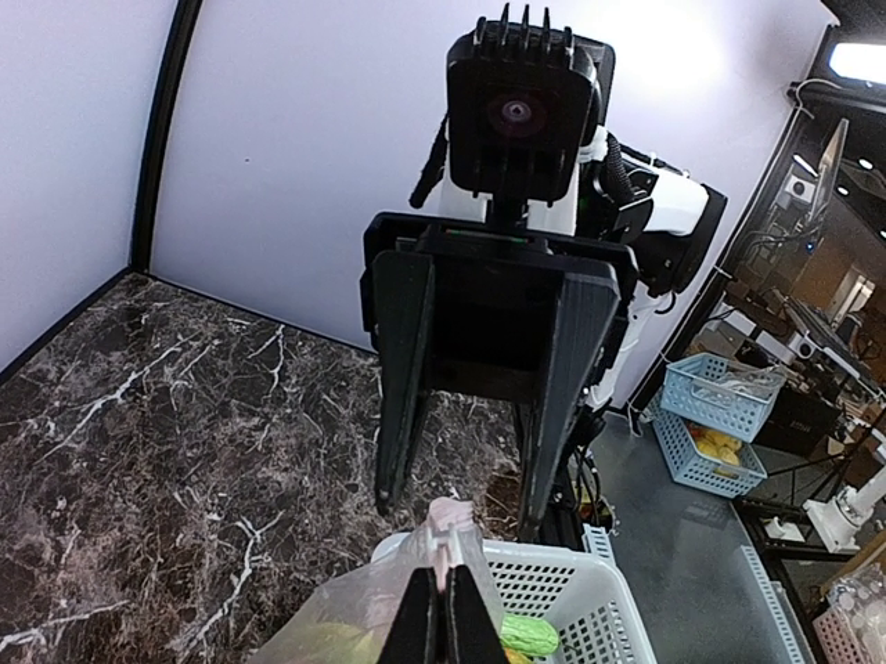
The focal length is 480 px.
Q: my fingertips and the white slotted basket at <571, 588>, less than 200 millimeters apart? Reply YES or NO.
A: NO
